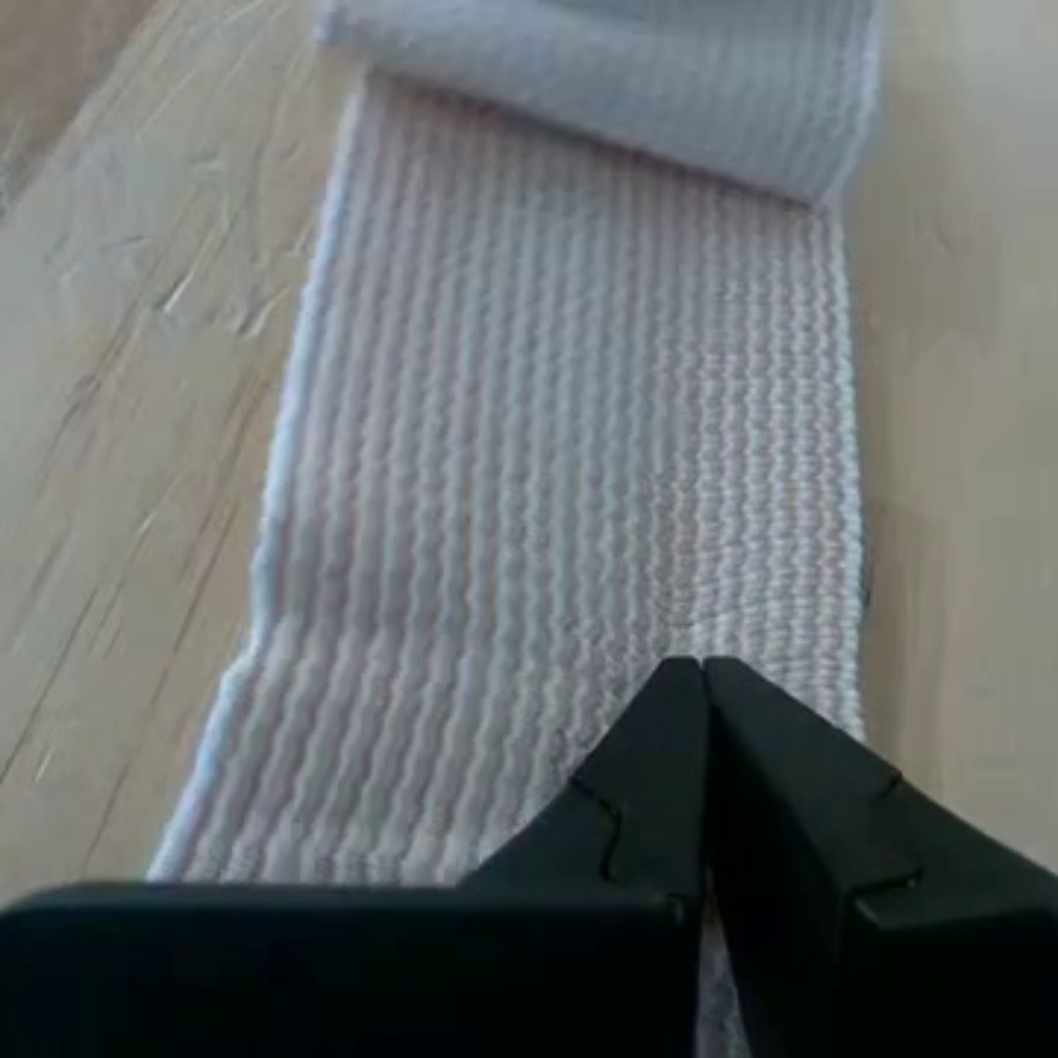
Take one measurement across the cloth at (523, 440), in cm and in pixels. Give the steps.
Real span: about 7.6 cm
Endpoints: (276, 436), (852, 446)
Span in pixels = sqrt((852 - 276)^2 + (446 - 436)^2) = 576 px
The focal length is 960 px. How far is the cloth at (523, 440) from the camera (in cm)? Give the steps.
Depth = focal length * real span / span in pixels = 960 * 7.6 / 576 = 12.7 cm
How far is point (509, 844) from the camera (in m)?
0.06
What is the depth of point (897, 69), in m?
0.18
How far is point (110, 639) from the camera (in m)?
0.10
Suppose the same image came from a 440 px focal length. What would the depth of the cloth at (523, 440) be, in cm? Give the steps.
Depth = focal length * real span / span in pixels = 440 * 7.6 / 576 = 5.8 cm
